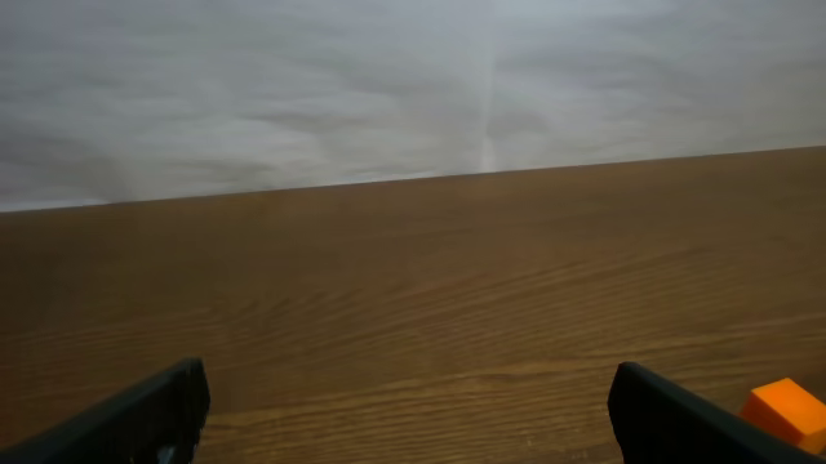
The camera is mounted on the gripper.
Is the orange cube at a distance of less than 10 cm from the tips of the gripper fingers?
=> No.
